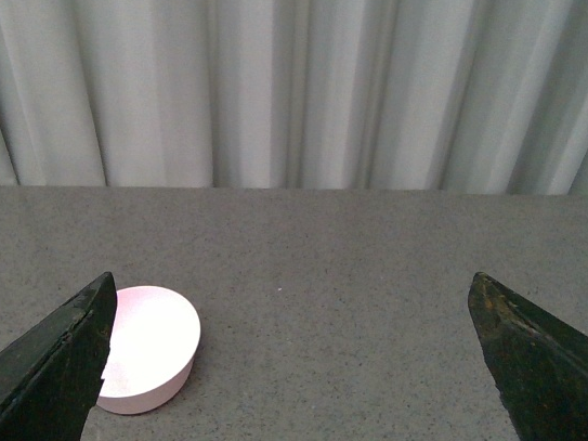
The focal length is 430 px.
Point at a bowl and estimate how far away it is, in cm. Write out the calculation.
Position in the image: (157, 337)
Edge pixels: (140, 413), (163, 288)
Span in the image = sqrt((163 - 140)^2 + (413 - 288)^2) = 127 px
Physical span: about 11.8 cm
Depth = focal length * physical span / span in the image = 430 * 11.8 / 127 = 40.0 cm
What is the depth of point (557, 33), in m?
0.575
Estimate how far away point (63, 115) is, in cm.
63.7
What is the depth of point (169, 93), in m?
0.627
